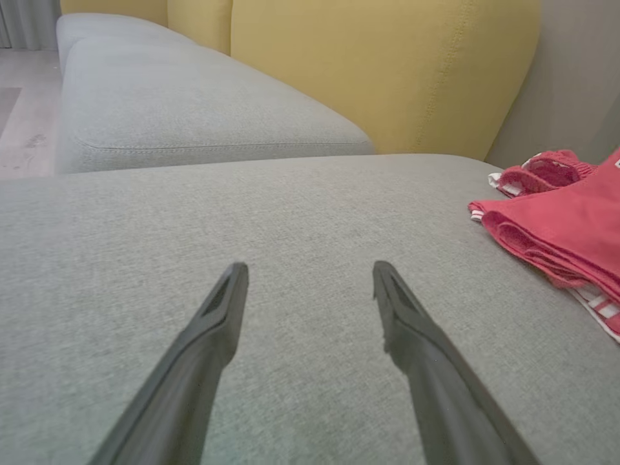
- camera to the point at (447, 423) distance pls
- 5.7 centimetres.
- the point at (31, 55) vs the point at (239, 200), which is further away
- The point at (31, 55).
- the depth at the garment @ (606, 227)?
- 21.6 centimetres.
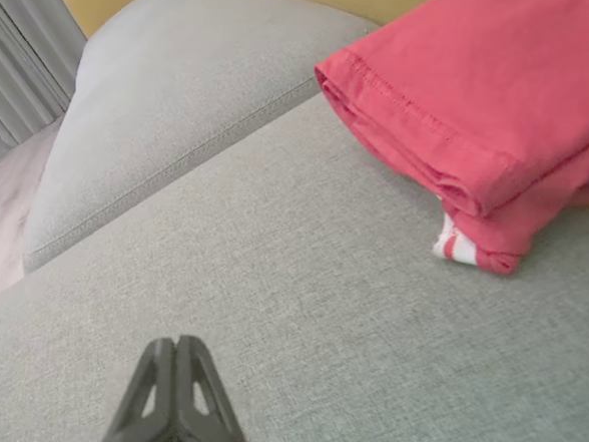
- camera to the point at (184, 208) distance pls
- 35.8 centimetres.
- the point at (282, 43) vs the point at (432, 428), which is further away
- The point at (282, 43).
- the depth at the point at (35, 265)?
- 59.8 centimetres.
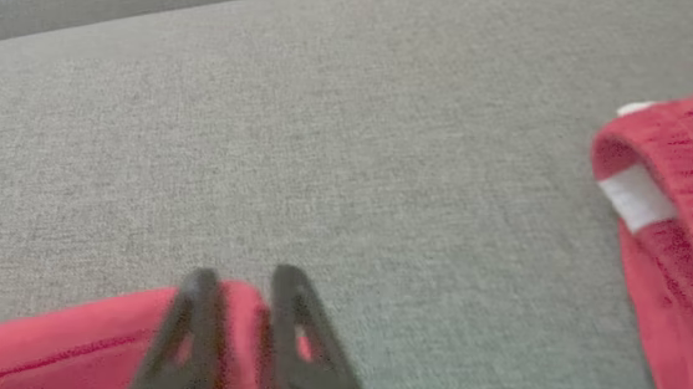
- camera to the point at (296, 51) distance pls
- 27.1 centimetres.
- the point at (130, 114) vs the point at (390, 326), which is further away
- The point at (130, 114).
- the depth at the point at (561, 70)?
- 25.3 centimetres.
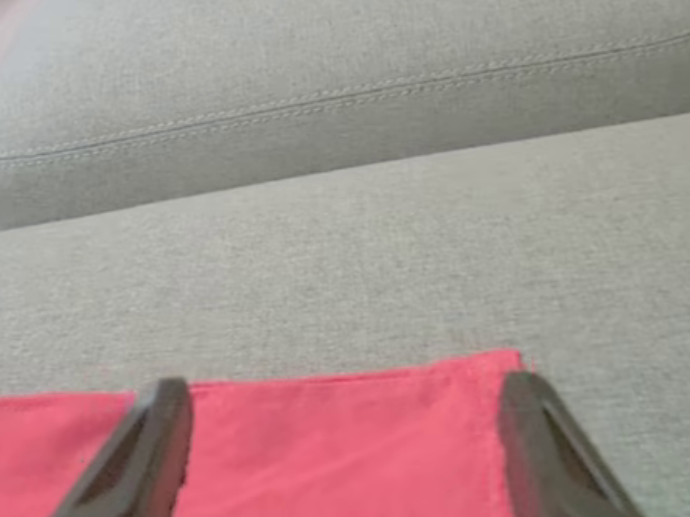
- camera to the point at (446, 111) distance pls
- 46.1 centimetres.
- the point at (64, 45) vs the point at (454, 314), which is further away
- The point at (64, 45).
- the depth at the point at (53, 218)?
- 49.3 centimetres.
